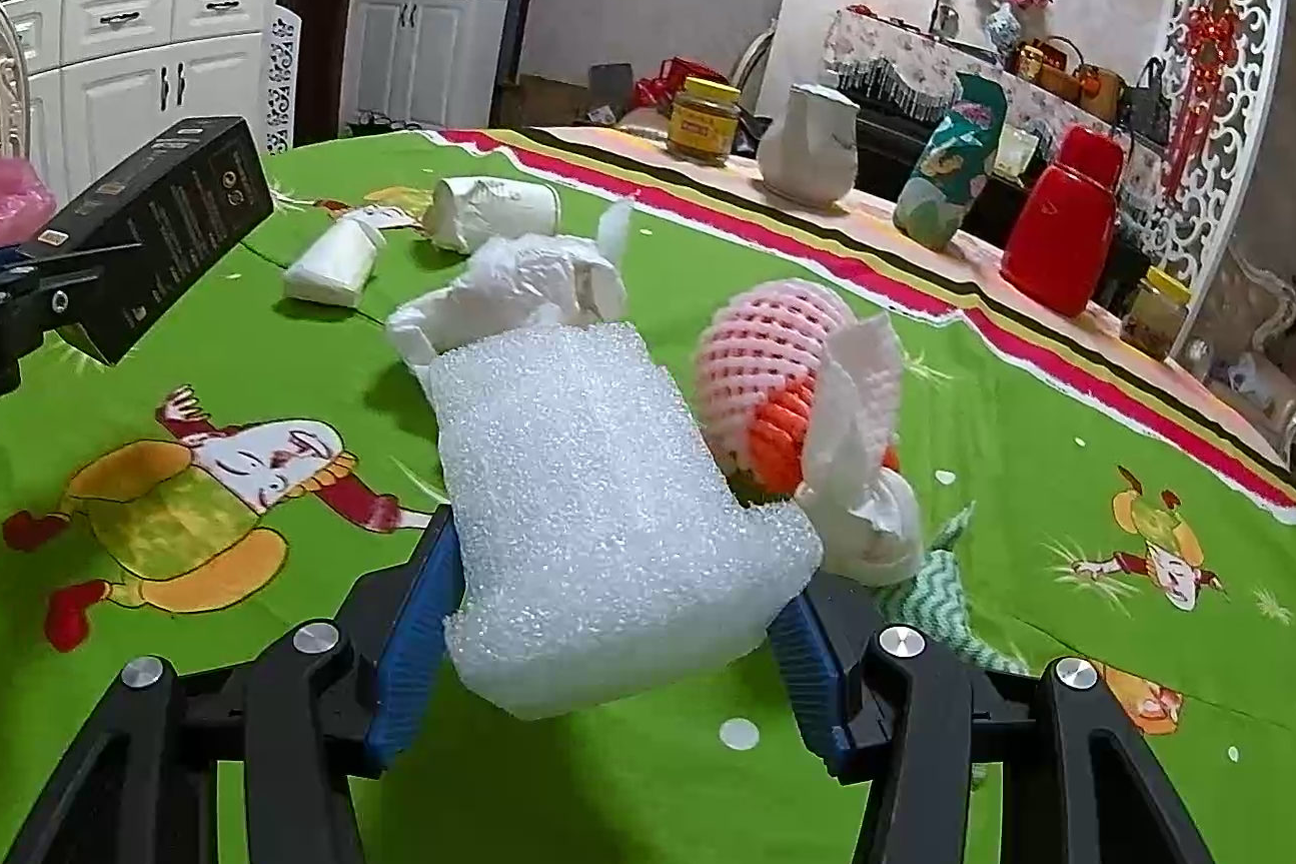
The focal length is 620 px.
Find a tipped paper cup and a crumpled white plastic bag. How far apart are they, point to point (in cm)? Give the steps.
Tipped paper cup: at (494, 209), depth ≈ 38.9 cm
Crumpled white plastic bag: at (524, 279), depth ≈ 25.0 cm
Offset across the image ≈ 7.8 cm
Depth offset = 38.9 - 25.0 = 13.9 cm
Distance = sqrt(offset across the image^2 + depth offset^2) = sqrt(7.8^2 + 13.9^2) = 15.9 cm
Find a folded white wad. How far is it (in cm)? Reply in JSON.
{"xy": [339, 264], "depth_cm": 30.7}
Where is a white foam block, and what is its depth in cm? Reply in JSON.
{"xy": [594, 510], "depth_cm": 10.2}
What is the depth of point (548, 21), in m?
3.74
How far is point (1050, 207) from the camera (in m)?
0.60
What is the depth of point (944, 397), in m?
0.36
